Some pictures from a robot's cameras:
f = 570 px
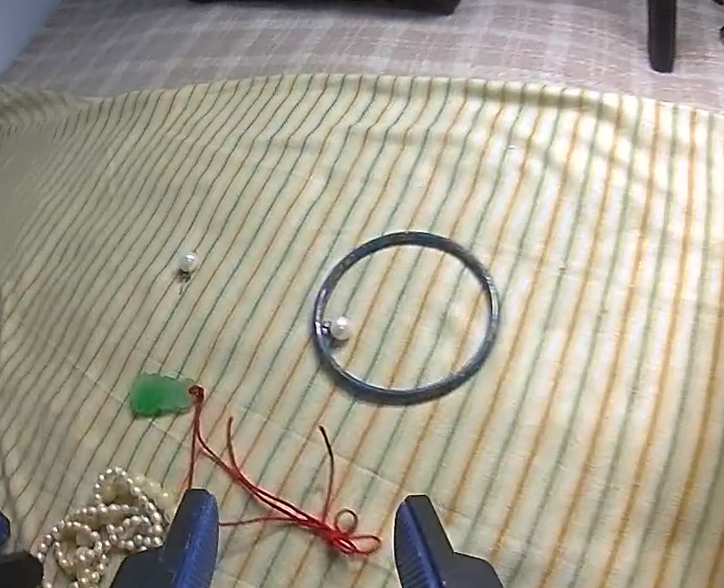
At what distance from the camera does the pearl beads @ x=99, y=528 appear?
193 mm
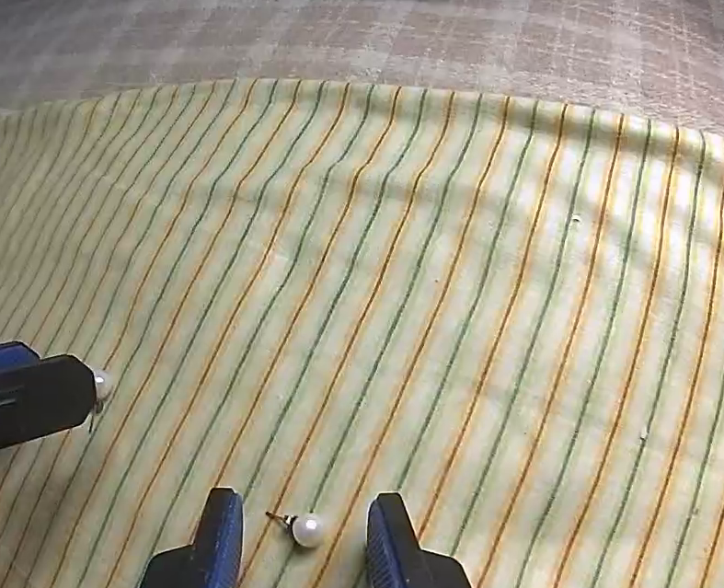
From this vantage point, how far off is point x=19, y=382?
116 mm
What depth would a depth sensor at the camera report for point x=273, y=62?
218 mm
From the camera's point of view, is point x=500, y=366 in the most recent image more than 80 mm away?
yes
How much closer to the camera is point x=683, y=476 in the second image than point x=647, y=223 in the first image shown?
90 mm
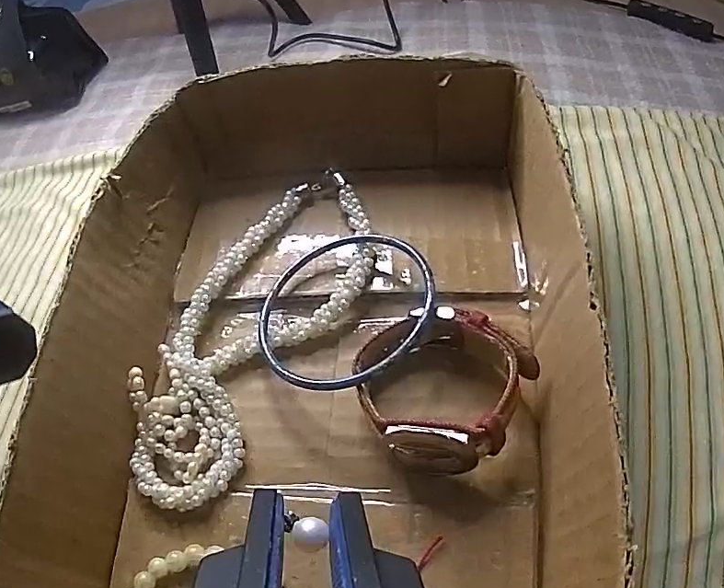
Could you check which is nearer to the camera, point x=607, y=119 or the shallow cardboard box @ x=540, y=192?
the shallow cardboard box @ x=540, y=192
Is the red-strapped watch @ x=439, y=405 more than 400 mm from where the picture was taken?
no
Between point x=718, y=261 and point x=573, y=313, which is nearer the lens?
point x=573, y=313
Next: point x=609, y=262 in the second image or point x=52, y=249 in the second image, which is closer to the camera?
point x=609, y=262 in the second image
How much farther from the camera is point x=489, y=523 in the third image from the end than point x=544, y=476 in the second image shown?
37 mm
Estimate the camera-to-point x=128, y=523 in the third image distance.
190 mm
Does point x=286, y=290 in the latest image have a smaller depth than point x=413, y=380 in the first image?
no
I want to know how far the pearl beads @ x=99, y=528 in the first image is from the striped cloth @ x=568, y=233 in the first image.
221 mm
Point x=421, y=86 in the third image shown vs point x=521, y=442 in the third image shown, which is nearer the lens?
point x=521, y=442 in the third image shown
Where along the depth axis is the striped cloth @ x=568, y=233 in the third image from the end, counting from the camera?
217 mm
